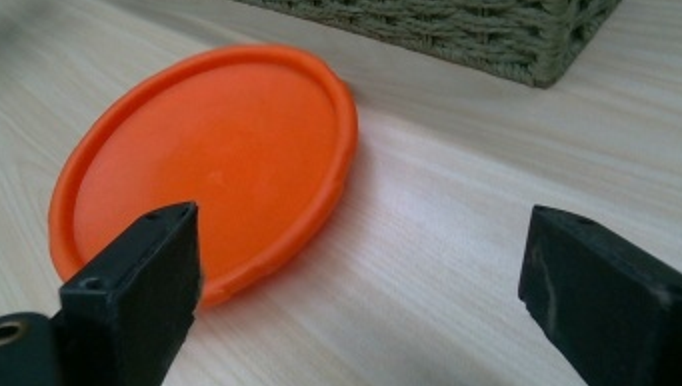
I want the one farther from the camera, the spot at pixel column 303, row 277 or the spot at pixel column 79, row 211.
The spot at pixel column 79, row 211
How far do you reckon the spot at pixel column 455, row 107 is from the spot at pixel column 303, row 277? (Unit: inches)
Approx. 4 in
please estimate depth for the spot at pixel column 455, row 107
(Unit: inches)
Approx. 8 in
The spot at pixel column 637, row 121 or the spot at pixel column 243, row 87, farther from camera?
The spot at pixel column 243, row 87
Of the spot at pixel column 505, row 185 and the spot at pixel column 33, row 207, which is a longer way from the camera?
The spot at pixel column 33, row 207
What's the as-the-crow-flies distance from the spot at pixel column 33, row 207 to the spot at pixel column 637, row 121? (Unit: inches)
Approx. 12 in
